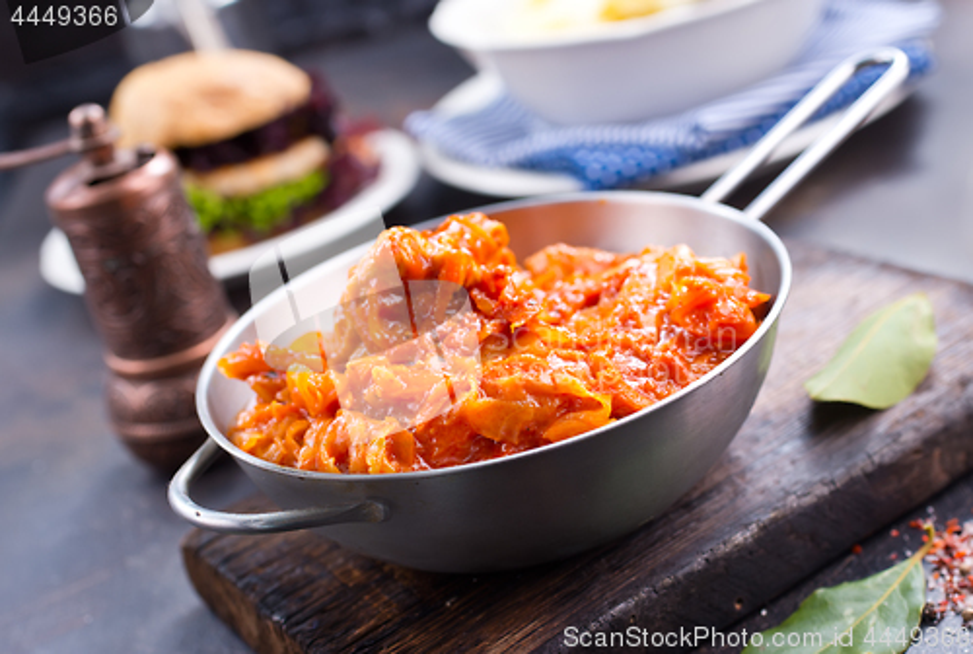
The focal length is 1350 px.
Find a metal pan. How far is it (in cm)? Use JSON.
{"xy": [578, 464], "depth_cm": 36.4}
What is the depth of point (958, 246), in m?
0.539
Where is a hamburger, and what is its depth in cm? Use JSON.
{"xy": [244, 141], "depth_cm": 70.8}
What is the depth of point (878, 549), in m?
0.417
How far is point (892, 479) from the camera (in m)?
0.419
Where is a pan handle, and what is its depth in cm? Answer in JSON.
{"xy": [259, 518], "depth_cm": 36.9}
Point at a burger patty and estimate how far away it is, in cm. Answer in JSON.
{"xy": [267, 135], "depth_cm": 70.3}
